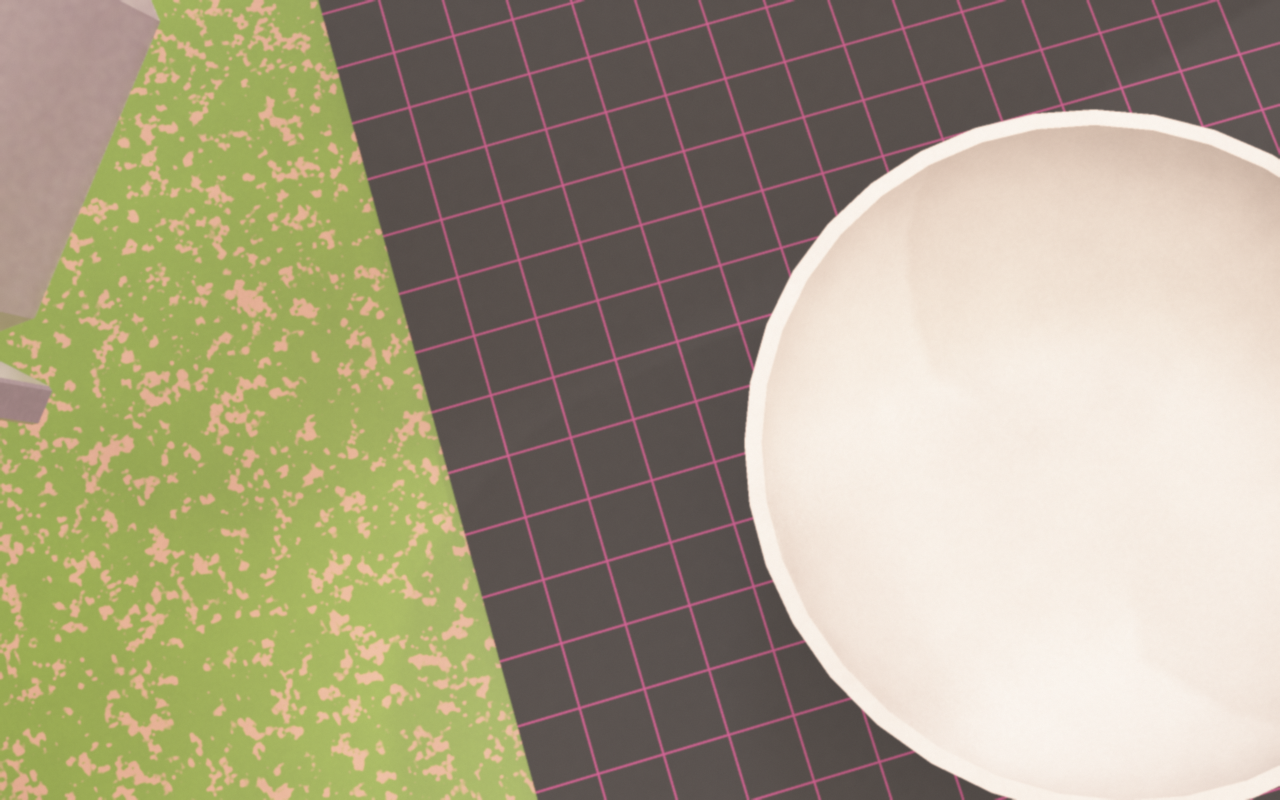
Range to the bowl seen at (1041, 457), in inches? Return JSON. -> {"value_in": 15.2}
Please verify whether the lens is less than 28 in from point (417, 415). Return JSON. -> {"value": true}
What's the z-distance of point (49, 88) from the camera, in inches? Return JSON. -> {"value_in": 11.1}
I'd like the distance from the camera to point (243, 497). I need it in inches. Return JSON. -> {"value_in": 15.5}
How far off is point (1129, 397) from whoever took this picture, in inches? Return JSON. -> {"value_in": 15.3}
